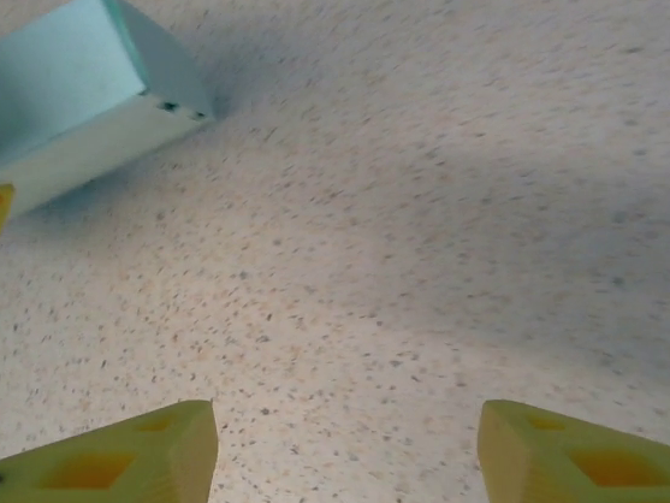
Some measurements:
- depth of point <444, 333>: 229 millimetres
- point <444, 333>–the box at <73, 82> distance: 191 millimetres
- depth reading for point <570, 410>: 206 millimetres
